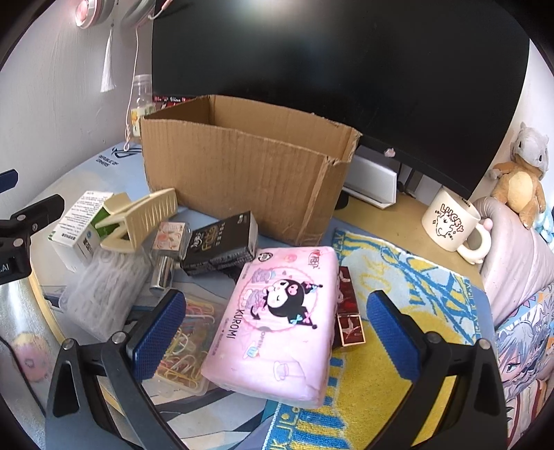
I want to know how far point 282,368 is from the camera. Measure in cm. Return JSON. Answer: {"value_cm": 8.8}
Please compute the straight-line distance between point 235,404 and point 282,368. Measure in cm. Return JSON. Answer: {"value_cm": 6.3}
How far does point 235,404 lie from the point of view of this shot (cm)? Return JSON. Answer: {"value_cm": 10.8}
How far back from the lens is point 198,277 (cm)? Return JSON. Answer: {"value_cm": 17.7}
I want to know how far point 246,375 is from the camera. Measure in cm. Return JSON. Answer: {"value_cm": 8.8}
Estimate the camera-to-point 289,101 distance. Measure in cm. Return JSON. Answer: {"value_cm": 26.5}
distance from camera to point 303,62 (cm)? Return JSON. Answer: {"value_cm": 21.7}
